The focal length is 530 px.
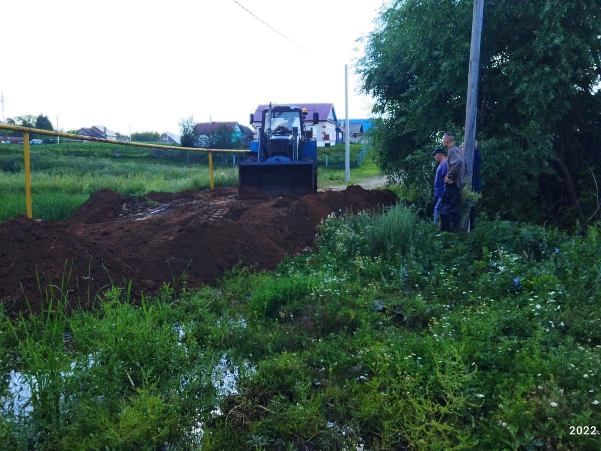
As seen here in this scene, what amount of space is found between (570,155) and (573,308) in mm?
8831

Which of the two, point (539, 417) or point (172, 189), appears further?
point (172, 189)

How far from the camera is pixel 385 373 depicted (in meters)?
3.79

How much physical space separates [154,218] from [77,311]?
3896 millimetres

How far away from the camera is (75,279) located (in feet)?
17.2

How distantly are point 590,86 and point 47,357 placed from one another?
12060mm

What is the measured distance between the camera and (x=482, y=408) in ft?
11.6

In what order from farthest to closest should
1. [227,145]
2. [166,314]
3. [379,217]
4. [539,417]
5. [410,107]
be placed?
[227,145], [410,107], [379,217], [166,314], [539,417]

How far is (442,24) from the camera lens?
11816 millimetres

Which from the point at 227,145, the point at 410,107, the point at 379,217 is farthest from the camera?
the point at 227,145

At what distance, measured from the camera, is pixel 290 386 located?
3.81m

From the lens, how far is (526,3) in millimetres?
10858

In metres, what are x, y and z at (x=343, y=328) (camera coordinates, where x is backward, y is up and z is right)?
(-4.80, -0.93, 0.39)

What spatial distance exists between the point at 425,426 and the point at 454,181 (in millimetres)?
5938

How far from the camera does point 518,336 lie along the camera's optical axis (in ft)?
14.9

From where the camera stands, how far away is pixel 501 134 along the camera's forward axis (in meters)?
11.5

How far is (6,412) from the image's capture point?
3217 millimetres

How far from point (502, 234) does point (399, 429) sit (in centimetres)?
498

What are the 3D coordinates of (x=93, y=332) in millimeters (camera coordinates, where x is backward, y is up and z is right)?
(-4144, -853, -1648)

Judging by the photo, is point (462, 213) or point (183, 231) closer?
point (183, 231)

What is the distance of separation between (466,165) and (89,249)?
19.9ft

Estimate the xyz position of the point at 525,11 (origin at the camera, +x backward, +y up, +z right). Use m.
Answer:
(-10.89, 4.30, 4.50)
